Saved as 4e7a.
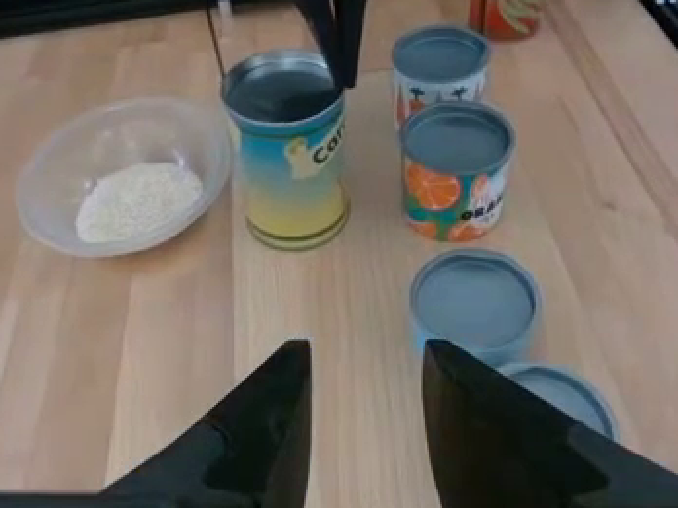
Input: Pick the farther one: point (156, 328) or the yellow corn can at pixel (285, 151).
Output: Point (156, 328) is farther.
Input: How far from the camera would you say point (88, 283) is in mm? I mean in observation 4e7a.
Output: Looks like 448mm.
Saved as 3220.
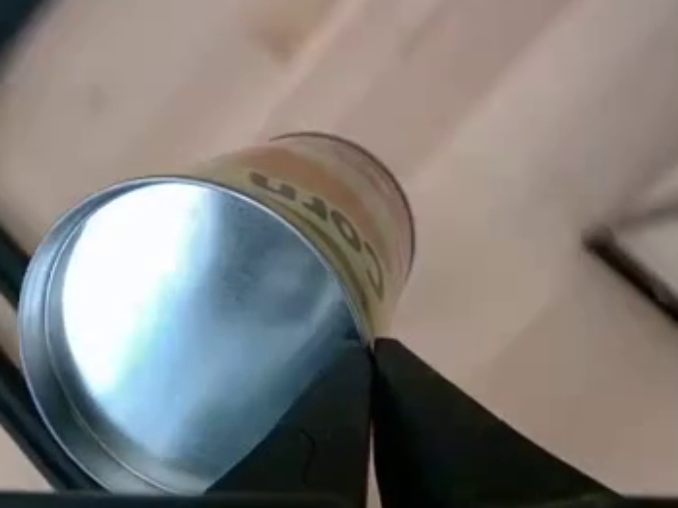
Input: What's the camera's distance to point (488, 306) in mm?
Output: About 327mm.
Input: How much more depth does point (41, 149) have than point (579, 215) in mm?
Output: I'd say 49mm.
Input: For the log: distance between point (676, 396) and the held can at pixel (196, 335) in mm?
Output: That's roughly 276mm.
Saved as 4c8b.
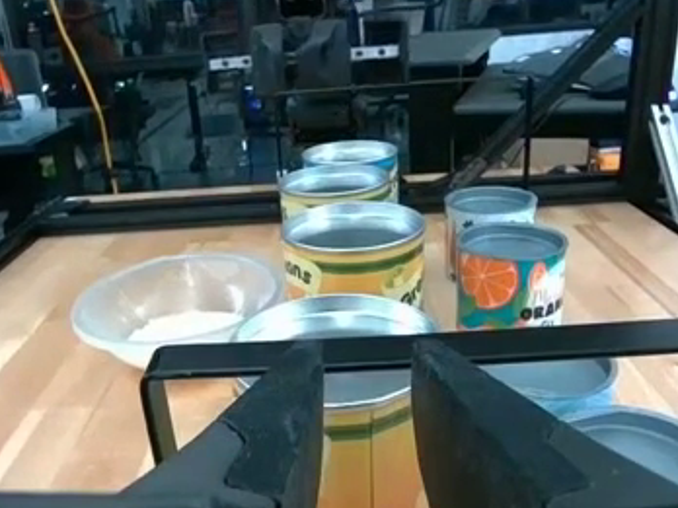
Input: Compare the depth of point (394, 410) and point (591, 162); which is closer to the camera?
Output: The nearer one is point (394, 410).
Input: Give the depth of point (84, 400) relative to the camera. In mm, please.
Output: Point (84, 400) sits about 425mm away.
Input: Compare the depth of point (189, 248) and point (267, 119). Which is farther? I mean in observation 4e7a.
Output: Point (189, 248), I'd say.
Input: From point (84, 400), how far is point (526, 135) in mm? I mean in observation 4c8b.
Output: Around 546mm.
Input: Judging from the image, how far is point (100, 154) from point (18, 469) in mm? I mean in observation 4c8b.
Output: I get 2754mm.
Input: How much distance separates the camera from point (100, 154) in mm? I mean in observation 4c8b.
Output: Looks like 2884mm.
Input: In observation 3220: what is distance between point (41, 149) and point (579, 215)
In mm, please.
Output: roughly 306mm
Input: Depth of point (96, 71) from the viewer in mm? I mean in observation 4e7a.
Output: About 618mm.
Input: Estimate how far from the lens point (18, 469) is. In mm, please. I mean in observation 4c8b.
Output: The camera is 360mm from point (18, 469).
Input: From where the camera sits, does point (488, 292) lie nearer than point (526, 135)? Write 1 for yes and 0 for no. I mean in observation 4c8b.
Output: 1
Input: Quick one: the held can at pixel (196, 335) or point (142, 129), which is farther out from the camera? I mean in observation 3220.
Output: The more distant is point (142, 129).
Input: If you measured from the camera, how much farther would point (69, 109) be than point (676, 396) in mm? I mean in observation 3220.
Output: Roughly 54mm farther from the camera.
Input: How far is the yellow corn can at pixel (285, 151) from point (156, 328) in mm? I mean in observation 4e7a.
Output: Around 164mm, point to point.
